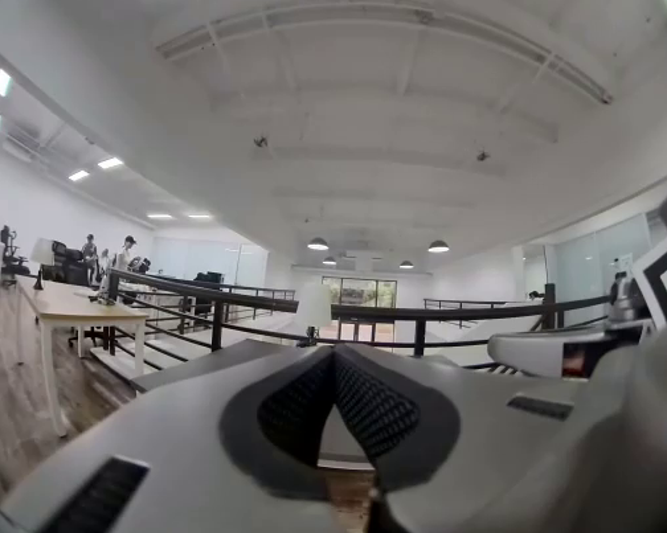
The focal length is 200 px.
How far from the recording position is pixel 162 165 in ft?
5.449

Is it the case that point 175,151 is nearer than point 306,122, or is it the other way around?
point 175,151

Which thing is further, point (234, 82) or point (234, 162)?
point (234, 162)

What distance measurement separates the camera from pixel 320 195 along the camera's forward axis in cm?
436.8

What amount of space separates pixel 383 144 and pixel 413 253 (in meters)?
5.026

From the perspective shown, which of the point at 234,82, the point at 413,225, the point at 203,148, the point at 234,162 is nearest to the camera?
the point at 234,82

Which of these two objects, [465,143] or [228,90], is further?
[465,143]

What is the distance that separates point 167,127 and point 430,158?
12.708ft

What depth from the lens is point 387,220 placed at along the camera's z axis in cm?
527.4

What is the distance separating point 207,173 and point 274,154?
3.867 ft

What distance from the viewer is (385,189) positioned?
405.7 cm

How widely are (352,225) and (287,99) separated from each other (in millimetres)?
3732

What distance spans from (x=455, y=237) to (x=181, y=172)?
22.768 ft

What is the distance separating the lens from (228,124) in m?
2.383

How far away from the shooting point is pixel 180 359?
3.897 ft

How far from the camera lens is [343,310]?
45.22 inches

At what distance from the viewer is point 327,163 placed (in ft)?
10.957

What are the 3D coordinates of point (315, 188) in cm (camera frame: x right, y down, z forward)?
(-38.9, -173.5, 419.7)

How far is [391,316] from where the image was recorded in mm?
1130

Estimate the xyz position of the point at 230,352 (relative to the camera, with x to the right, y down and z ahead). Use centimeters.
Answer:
(-47.0, 40.8, 83.1)

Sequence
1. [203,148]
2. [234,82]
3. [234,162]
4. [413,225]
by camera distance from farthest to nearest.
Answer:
[413,225]
[234,162]
[203,148]
[234,82]

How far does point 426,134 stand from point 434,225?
329.9cm

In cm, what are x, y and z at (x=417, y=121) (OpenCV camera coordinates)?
(119.2, -199.5, 224.8)
